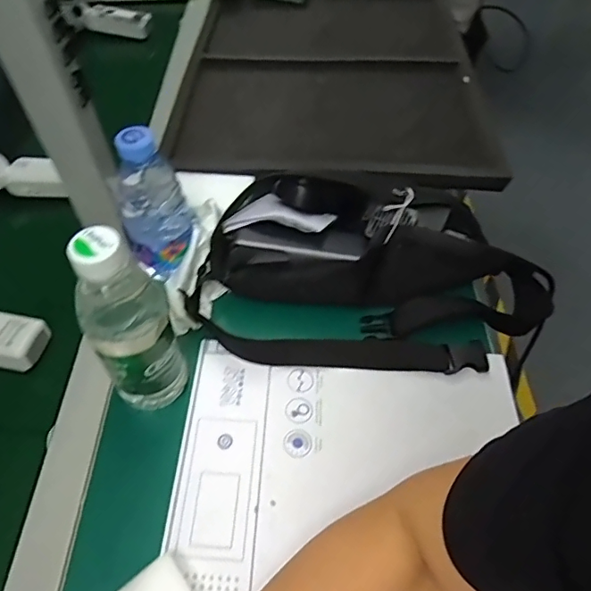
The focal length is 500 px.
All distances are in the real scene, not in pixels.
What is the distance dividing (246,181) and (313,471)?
1.111 feet

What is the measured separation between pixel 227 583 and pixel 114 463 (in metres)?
0.129

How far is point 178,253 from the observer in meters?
0.494

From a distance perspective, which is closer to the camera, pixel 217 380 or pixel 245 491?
pixel 245 491

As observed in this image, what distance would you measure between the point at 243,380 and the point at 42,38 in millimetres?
309

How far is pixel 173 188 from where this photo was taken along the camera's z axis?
0.465 m

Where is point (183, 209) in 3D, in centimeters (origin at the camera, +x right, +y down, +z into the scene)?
(-10.7, -8.2, 47.1)

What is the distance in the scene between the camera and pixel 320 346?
464mm

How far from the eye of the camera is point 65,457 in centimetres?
46.8

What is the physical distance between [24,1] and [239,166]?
319 millimetres

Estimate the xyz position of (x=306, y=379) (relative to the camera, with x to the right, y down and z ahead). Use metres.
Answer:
(0.010, 0.075, 0.453)

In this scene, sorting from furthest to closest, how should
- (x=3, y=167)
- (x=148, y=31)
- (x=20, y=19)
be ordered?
(x=148, y=31)
(x=3, y=167)
(x=20, y=19)

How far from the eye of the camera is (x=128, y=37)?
862mm

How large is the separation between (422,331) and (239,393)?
0.180 metres

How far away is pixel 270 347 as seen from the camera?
462 millimetres

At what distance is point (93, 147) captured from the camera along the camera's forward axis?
1.360 feet

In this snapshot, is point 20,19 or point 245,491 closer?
point 20,19

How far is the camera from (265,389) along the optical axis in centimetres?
44.7

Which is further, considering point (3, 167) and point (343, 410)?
point (3, 167)

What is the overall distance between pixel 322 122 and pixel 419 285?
0.318 metres

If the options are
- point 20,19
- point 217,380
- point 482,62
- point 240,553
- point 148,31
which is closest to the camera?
point 20,19

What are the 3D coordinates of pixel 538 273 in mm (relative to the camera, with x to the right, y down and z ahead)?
(247, -23, 520)

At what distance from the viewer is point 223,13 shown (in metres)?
0.880
